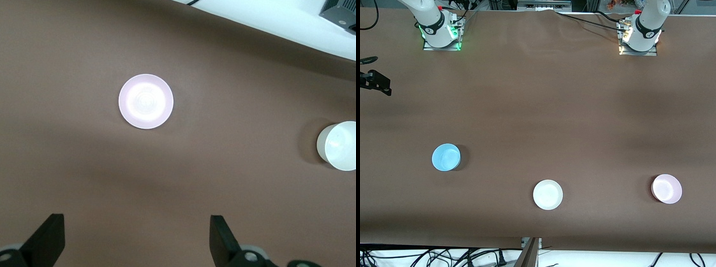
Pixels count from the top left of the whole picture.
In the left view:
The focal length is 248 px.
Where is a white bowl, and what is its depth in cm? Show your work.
Pixel: (338, 146)
Opposite edges: (336, 123), (336, 168)
Apparent size = 168 - 123 = 45 px
Real size ~ 10.9 cm
Depth = focal length * real size / apparent size = 248 * 10.9 / 45 = 60.1 cm
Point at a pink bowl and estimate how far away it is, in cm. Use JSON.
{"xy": [145, 100], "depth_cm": 57.7}
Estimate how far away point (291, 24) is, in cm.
59.2
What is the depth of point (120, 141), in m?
0.581
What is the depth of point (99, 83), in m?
0.568
